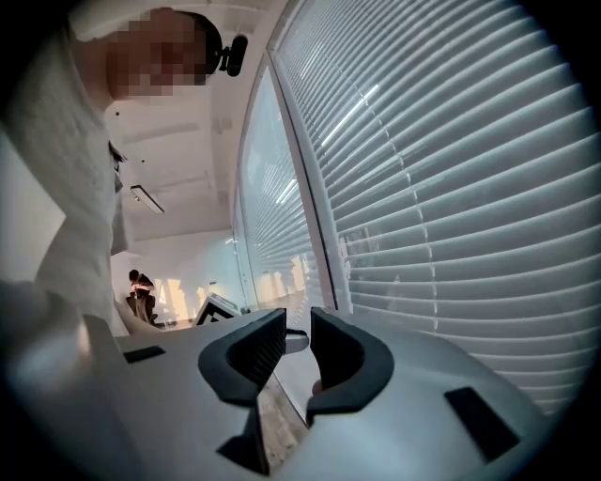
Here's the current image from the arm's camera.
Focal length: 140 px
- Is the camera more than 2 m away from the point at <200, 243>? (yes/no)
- Yes
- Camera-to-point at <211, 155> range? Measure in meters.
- Roughly 2.30 m.
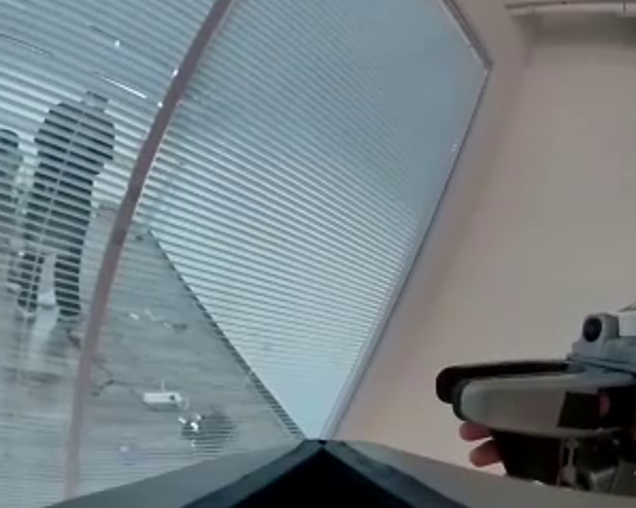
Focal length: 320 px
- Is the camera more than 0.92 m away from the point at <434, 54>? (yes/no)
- Yes
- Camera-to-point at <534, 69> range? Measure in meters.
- Roughly 1.55 m.
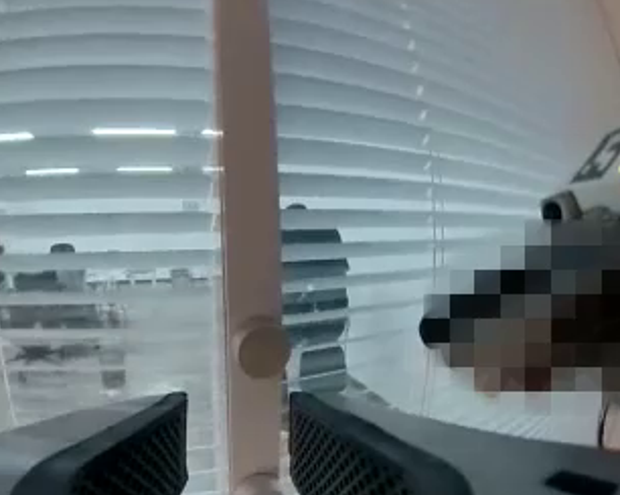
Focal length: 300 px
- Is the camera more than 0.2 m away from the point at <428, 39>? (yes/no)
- Yes
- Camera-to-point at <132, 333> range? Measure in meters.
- Roughly 0.16 m.
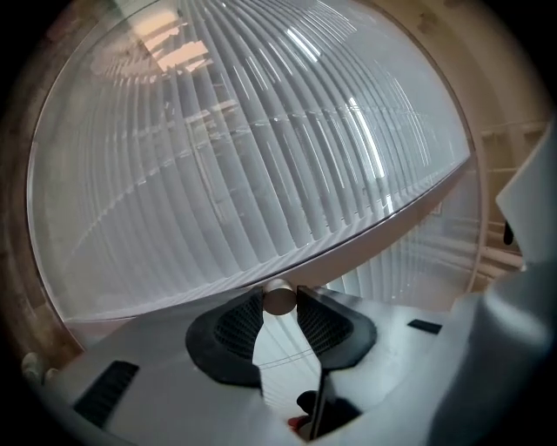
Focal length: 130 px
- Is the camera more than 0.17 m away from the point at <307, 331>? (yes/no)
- No
